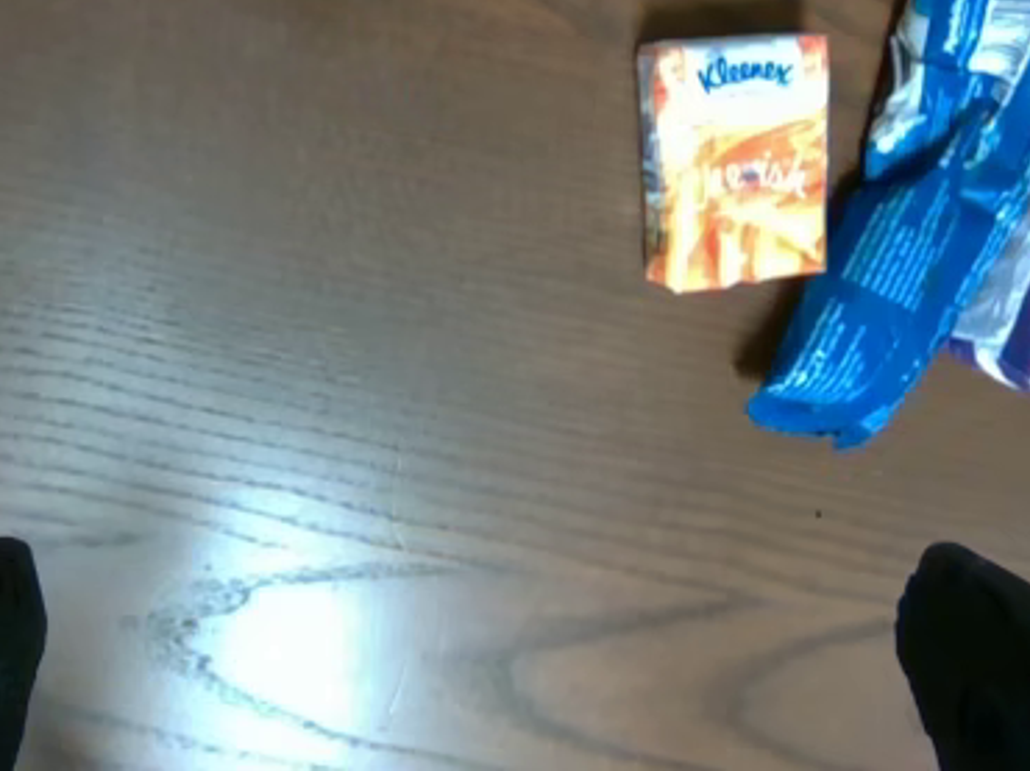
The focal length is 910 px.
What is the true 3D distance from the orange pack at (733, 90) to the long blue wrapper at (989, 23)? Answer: ~84mm
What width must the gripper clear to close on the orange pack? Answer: Roughly 55mm.
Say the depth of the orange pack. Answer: It's roughly 259mm from the lens.
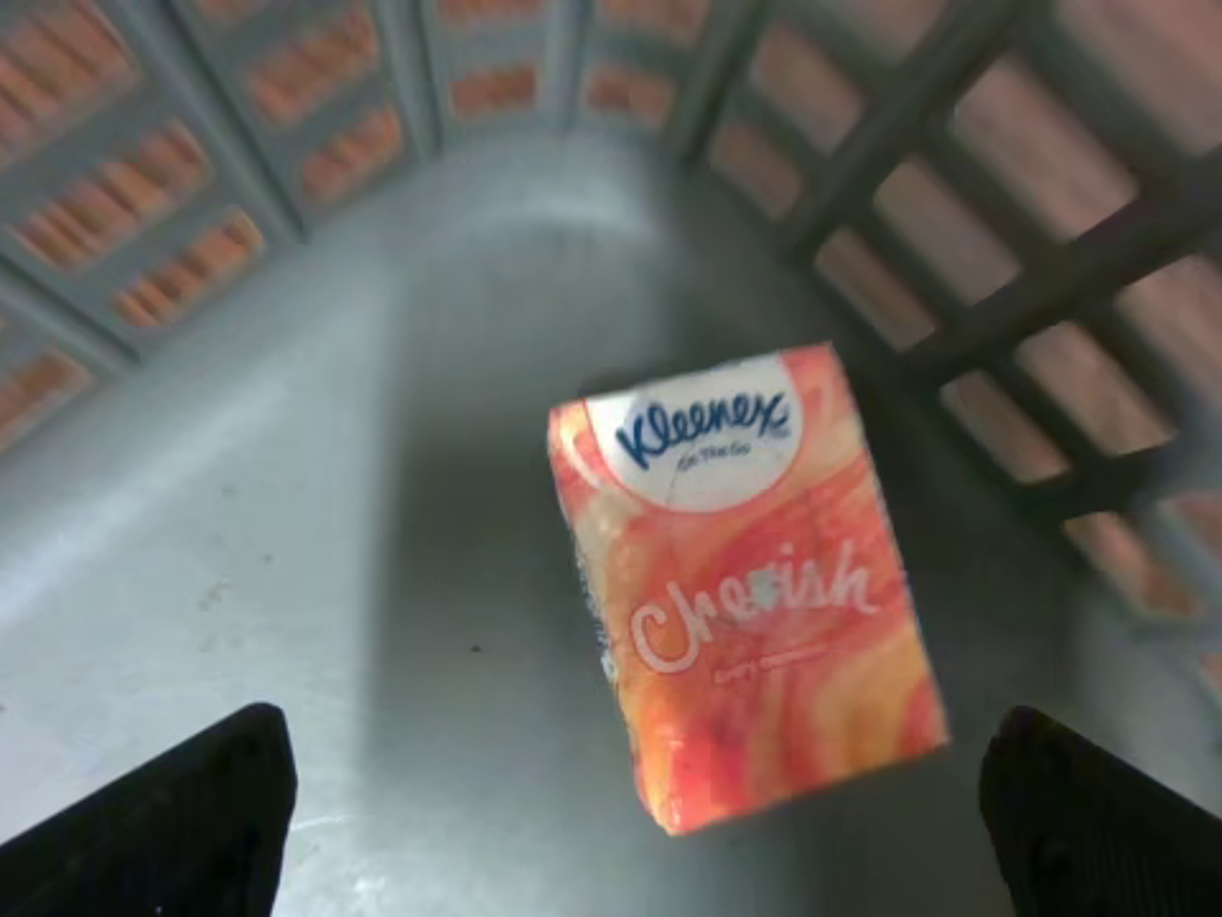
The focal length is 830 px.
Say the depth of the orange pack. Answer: It's roughly 137mm from the lens.
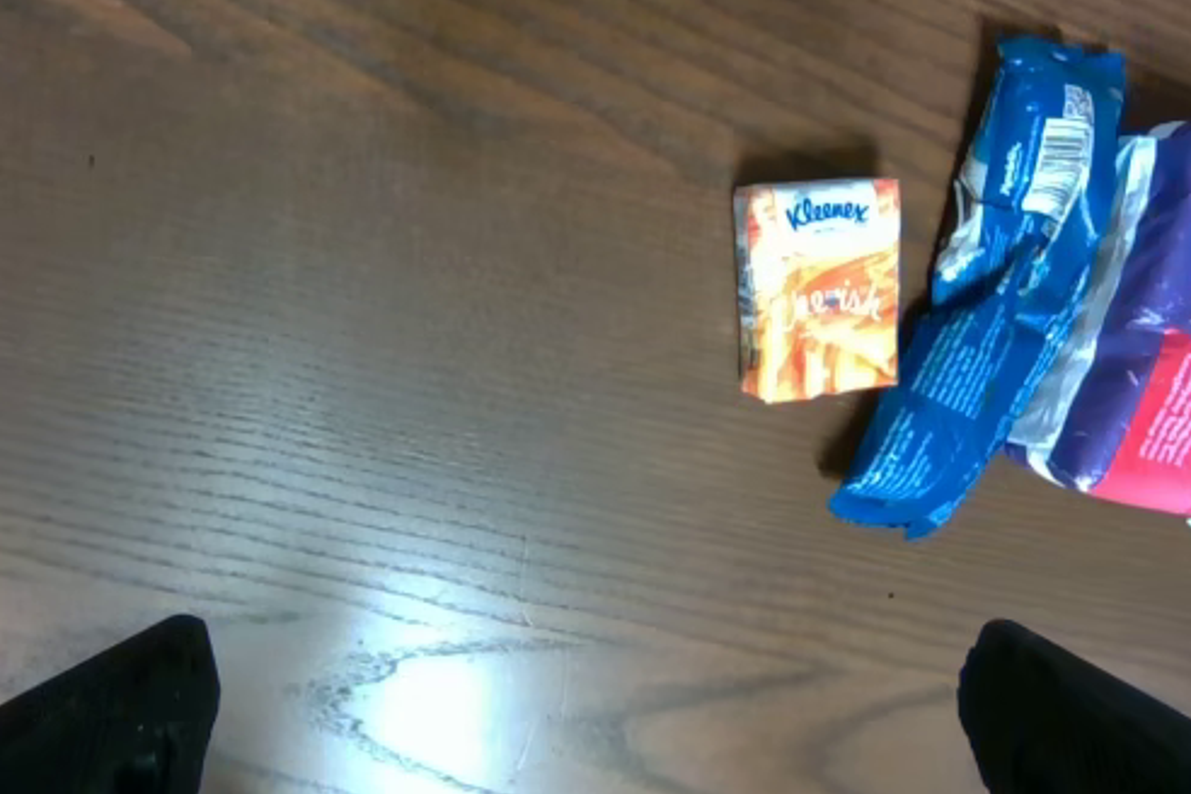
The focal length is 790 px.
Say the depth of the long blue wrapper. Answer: It's roughly 269mm from the lens.
